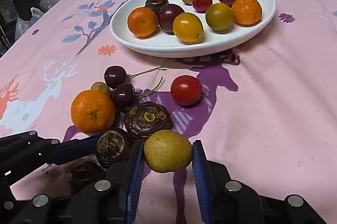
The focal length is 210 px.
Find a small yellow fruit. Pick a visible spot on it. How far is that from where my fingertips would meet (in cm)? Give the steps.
Where the fingertips would meet: at (170, 151), depth ≈ 12.9 cm
Small yellow fruit: at (167, 151), depth ≈ 10.7 cm
Forward = object depth − fingertip depth = 10.7 − 12.9 = -2.2 cm
Right of the fingertips ≈ -0.2 cm
Down from the fingertips ≈ -0.7 cm
Total distance = √(forward² + right² + down²) = √((-2.2)² + (-0.2)² + (-0.7)²) = 2.3 cm
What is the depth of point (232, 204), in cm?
7.0
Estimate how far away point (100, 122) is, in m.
0.184
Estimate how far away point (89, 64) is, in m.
0.300
